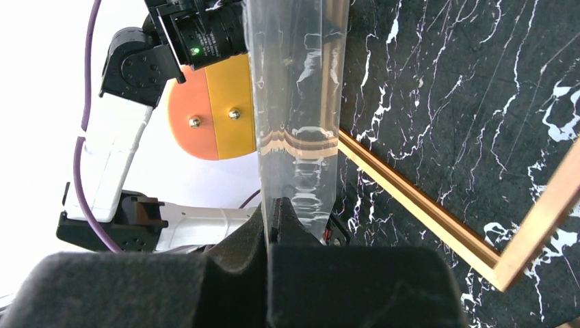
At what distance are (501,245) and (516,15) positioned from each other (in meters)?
0.199

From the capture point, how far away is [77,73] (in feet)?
1.873

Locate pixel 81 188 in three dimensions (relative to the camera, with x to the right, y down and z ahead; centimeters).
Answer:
(-25.6, 2.7, 35.9)

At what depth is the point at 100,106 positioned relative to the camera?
1.086ft

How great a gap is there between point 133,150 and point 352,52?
12.42 inches

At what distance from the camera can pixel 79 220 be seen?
1.252 ft

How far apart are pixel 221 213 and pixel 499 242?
40.6 centimetres

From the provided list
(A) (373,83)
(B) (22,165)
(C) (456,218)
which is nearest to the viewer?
(C) (456,218)

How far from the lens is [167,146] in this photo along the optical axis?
736mm

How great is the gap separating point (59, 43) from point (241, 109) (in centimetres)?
35.0

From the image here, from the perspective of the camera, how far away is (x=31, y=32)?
512 millimetres

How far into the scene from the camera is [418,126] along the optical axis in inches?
13.13

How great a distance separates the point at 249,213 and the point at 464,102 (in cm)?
41.0

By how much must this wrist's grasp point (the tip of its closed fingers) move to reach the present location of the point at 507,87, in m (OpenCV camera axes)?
(0.184, -0.082, 0.088)

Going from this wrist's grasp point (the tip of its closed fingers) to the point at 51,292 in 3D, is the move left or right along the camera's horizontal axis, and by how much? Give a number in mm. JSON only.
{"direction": "left", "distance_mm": 17}

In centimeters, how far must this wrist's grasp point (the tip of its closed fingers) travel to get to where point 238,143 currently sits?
47.4

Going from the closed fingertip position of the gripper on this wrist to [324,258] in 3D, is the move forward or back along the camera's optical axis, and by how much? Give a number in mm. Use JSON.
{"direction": "back", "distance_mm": 116}

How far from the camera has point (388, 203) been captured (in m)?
0.419

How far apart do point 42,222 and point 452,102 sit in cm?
86.7

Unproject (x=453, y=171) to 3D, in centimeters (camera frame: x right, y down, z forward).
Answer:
(16.9, 0.5, 30.6)

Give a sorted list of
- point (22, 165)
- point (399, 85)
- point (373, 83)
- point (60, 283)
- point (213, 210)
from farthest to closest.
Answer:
point (22, 165) > point (213, 210) > point (373, 83) > point (399, 85) > point (60, 283)

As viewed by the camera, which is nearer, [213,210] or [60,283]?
[60,283]

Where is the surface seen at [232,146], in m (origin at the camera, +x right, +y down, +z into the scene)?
(-0.118, -0.042, 0.608)

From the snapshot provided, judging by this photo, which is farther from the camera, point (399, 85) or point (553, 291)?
point (399, 85)

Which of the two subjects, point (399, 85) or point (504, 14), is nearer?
point (504, 14)

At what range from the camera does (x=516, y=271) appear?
0.267 metres

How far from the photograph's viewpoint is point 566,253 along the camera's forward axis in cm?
22.8
